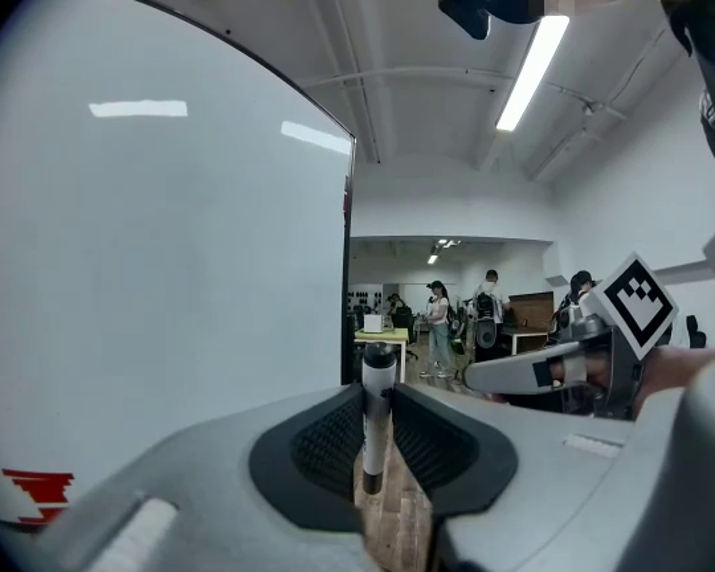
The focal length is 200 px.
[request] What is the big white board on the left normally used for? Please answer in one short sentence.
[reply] It is normally used for writing and drawing on with dry-erase markers.
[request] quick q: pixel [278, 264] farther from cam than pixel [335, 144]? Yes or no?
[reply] No.
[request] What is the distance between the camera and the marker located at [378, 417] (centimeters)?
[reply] 11 centimetres.
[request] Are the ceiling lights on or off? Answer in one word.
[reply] On
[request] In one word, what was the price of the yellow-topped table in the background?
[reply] Unknown
